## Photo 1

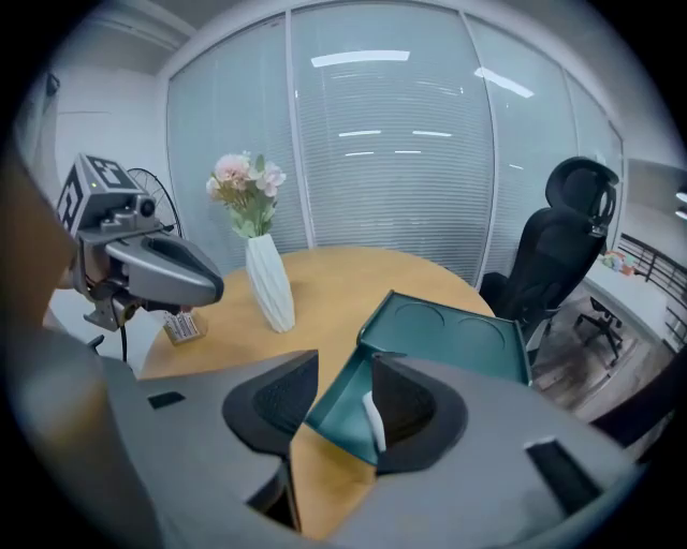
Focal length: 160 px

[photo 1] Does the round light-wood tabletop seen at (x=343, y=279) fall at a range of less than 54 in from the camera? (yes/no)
Yes

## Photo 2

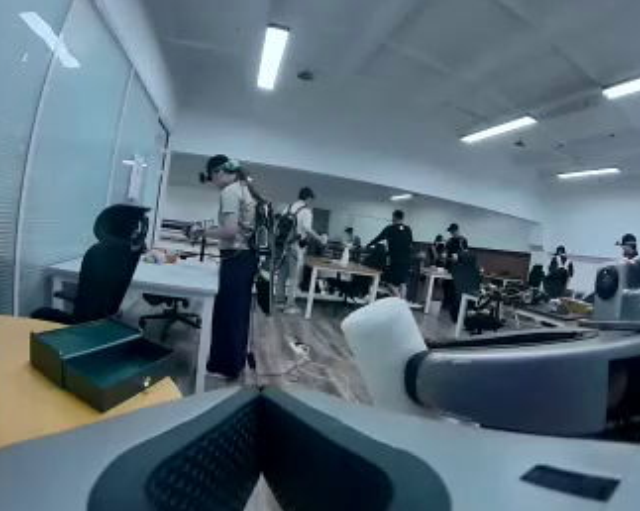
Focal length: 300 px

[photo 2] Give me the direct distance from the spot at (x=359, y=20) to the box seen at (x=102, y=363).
156.4 in

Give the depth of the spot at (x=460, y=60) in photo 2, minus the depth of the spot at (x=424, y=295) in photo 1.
121.3 in

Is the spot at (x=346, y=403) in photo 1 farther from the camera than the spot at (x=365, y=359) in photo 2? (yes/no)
Yes

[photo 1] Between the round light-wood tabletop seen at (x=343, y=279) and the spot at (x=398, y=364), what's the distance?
18.6 in

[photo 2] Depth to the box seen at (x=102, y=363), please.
22.3 in

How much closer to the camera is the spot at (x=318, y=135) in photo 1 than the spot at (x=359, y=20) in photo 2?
89.1 in

